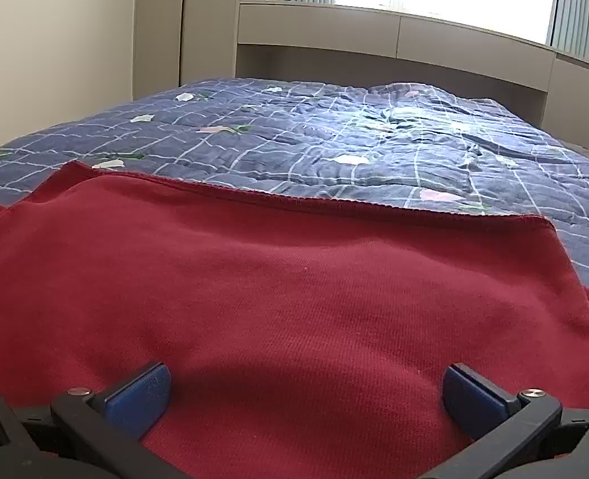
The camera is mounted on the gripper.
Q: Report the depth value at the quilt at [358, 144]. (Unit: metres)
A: 0.576 m.
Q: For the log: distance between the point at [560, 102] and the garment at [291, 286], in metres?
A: Somewhere around 1.794 m.
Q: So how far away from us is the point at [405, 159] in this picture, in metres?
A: Approximately 0.484 m.
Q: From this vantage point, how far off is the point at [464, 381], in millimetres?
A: Estimated at 116 mm.
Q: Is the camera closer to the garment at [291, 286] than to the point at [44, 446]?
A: no
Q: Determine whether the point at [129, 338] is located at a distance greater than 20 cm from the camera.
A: no
